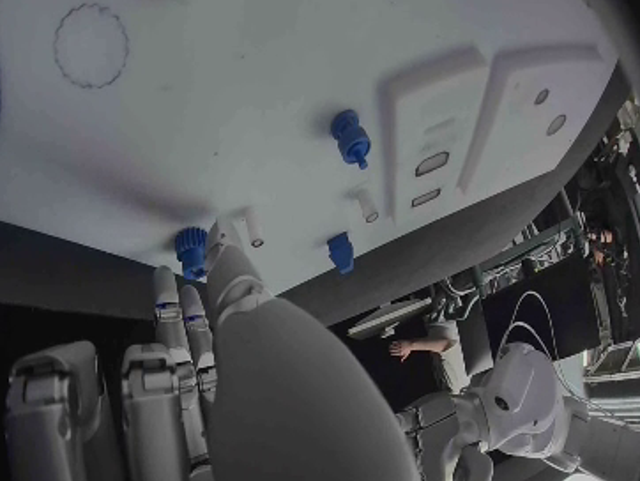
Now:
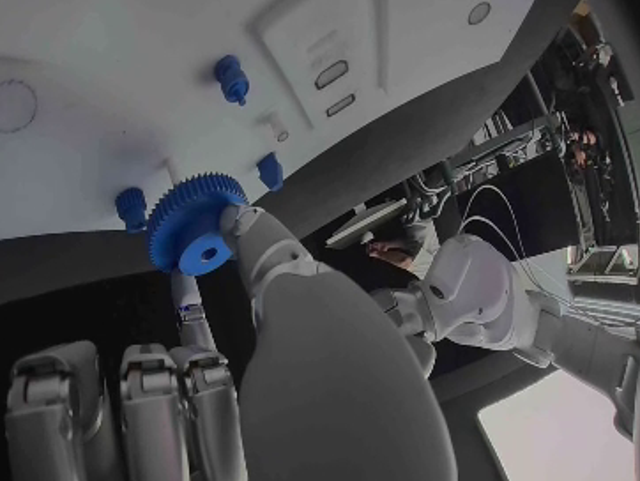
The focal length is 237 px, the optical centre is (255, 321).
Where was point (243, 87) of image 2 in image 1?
[364, 148]
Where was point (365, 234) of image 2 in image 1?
[386, 328]
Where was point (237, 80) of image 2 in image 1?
[361, 139]
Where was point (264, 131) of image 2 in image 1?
[350, 207]
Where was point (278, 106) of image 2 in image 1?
[371, 185]
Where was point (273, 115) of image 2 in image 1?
[363, 192]
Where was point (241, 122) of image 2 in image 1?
[330, 192]
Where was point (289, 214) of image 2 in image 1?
[336, 299]
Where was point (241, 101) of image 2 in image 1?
[361, 164]
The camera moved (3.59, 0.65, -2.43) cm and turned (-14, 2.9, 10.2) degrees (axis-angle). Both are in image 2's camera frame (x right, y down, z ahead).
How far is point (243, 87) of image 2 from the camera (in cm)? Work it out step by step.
Match in image 1: (364, 148)
Lens distortion: too large to triangulate
Depth by eye ≈ 9.5 cm
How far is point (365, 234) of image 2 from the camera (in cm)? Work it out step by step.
Match in image 1: (386, 328)
Lens distortion: too large to triangulate
Depth by eye ≈ 177.9 cm
